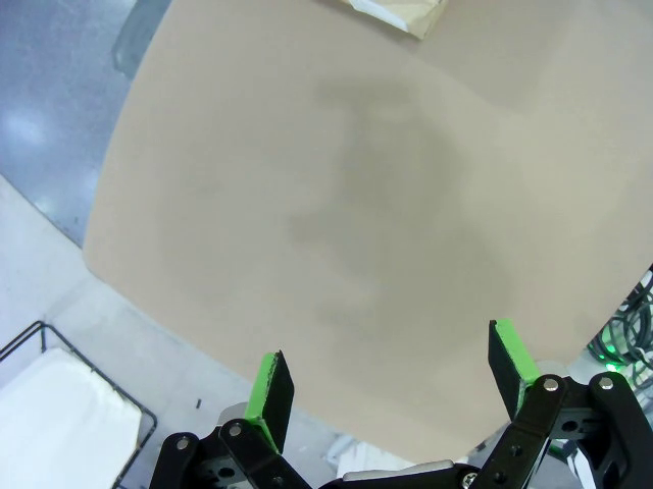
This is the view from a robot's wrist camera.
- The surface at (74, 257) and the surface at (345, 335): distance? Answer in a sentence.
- I get 71.1 inches.
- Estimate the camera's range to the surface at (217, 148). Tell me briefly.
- 13.8 inches or so.
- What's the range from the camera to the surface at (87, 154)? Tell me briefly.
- 55.2 inches from the camera.
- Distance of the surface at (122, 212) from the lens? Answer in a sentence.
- Its depth is about 15.4 inches.
